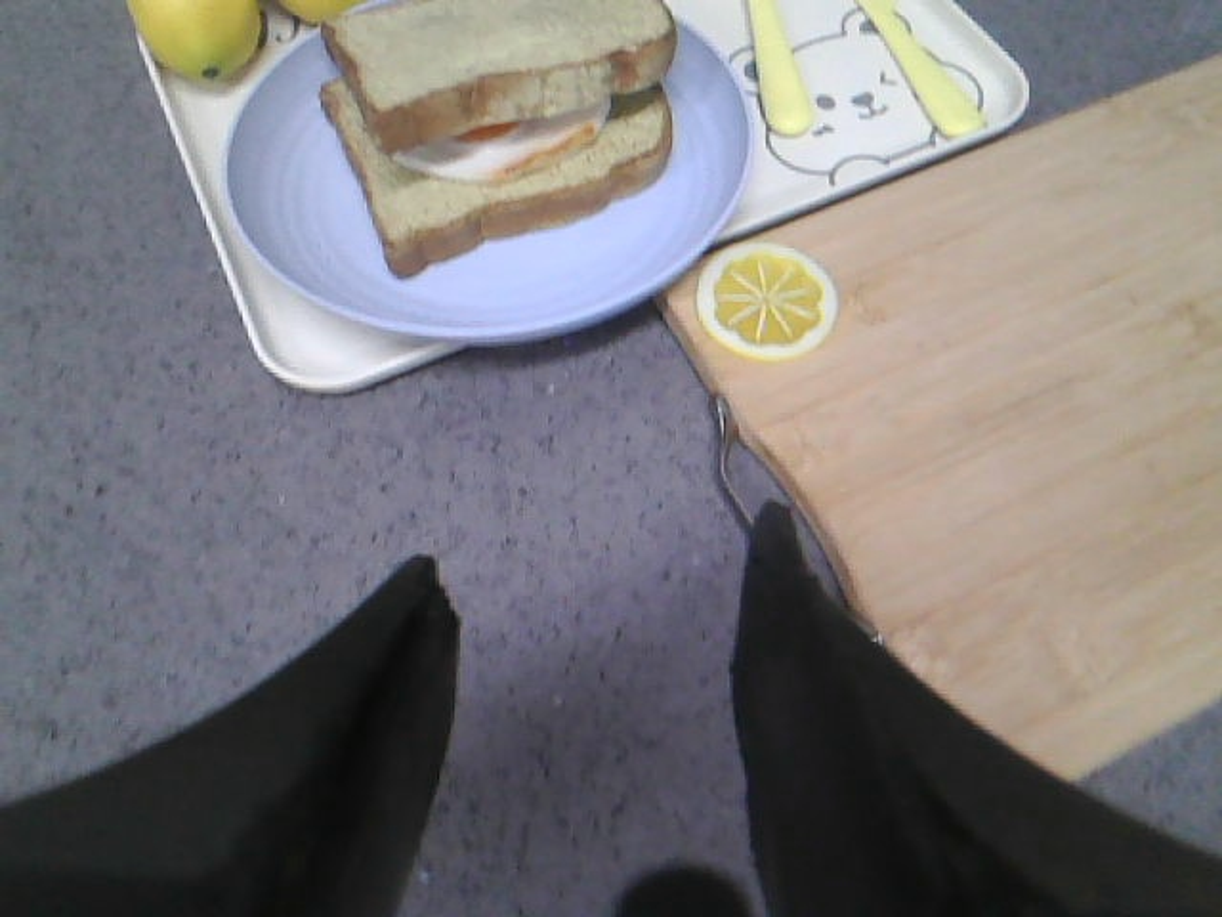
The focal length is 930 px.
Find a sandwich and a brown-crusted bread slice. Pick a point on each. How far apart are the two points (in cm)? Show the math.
Sandwich: at (489, 119), depth ≈ 37.1 cm
Brown-crusted bread slice: at (430, 218), depth ≈ 38.2 cm
Gap in the image plane ≈ 4.5 cm
Depth gap = 38.2 - 37.1 = 1.1 cm
Total distance = √(gap in the image plane² + depth gap²) = √(4.5² + 1.1²) = 4.6 cm
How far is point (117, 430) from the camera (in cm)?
37.4
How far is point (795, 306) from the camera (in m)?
0.38
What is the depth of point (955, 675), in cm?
31.1
